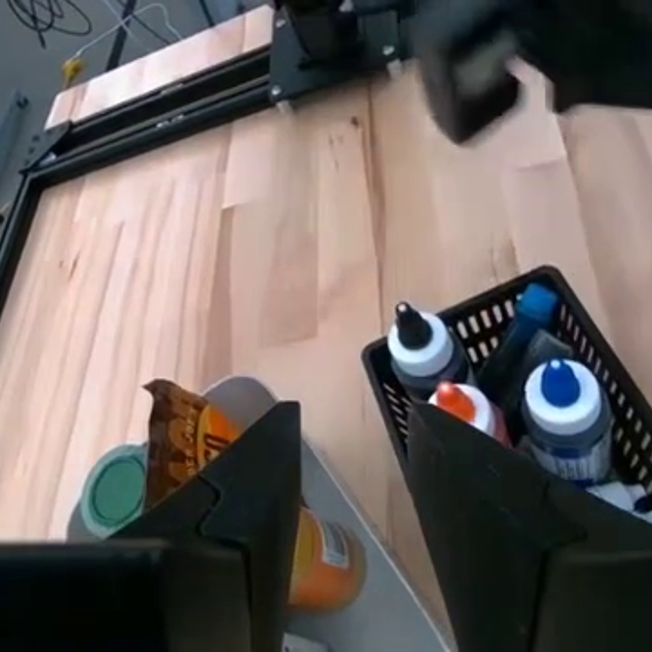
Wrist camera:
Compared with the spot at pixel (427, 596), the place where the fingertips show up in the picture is higher.
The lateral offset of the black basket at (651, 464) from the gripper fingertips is 13.9 centimetres right.
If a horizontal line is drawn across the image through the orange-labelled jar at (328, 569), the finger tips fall above it.
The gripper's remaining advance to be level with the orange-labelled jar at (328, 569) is 12.8 centimetres.
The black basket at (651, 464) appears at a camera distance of 25.1 centimetres.
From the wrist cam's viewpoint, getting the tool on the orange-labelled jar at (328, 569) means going down.
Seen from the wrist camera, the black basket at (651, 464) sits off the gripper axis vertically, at 8.4 centimetres down.
